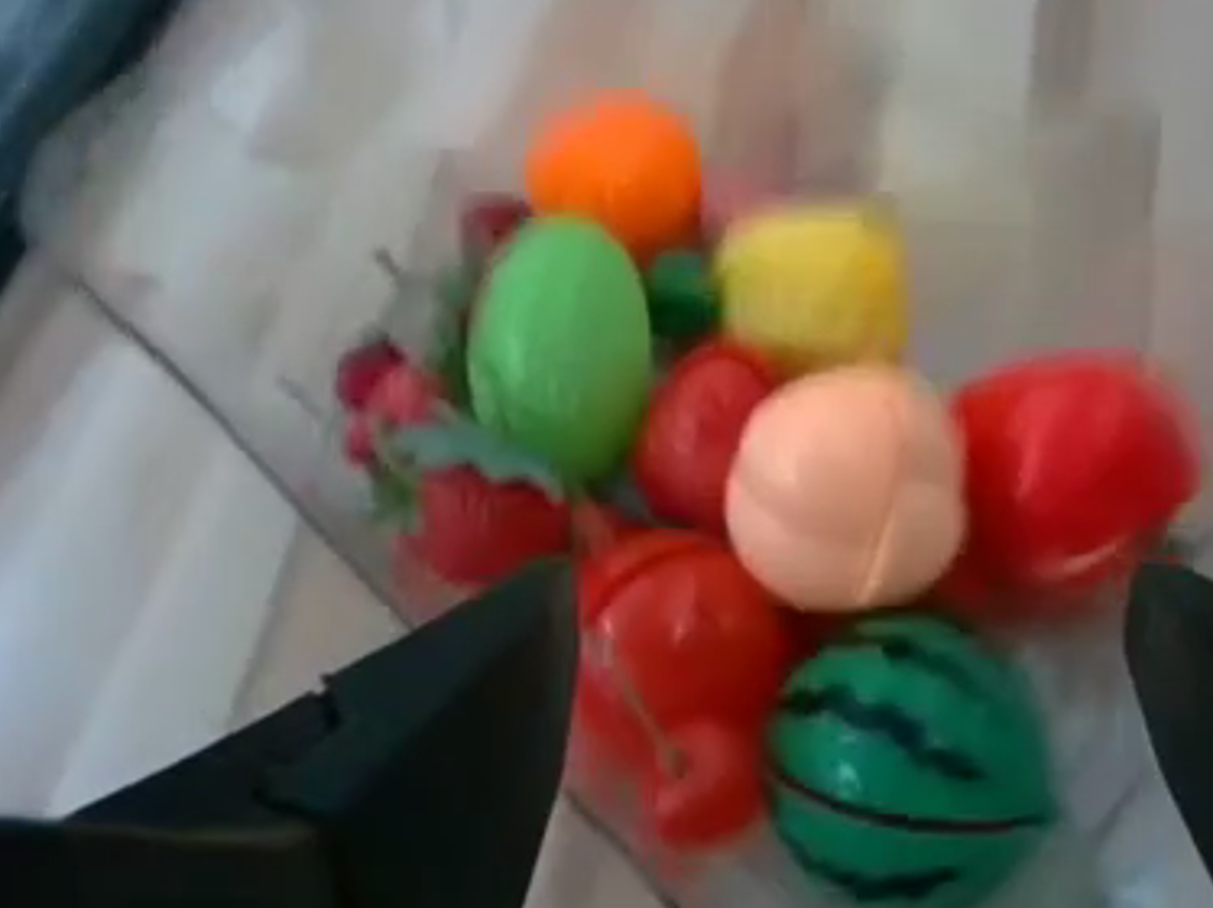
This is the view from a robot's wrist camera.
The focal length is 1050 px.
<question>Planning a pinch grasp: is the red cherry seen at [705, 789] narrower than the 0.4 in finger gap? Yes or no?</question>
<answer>No.</answer>
